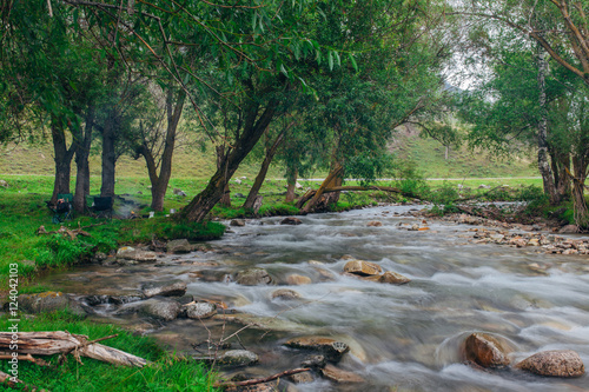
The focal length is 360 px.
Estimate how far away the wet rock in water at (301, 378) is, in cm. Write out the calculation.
Edges: (290, 379), (313, 375)
Physical size ≈ 27.8 cm
Apparent size = √((313 - 290)² + (379 - 375)²) = 23 px
Distance = focal length × physical size / apparent size = 360 × 27.8 / 23 = 435.1 cm
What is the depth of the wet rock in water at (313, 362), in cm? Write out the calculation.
Edges: (300, 363), (326, 361)
Physical size ≈ 32.5 cm
Apparent size = √((326 - 300)² + (363 - 361)²) = 26 px
Distance = focal length × physical size / apparent size = 360 × 32.5 / 26 = 450.0 cm
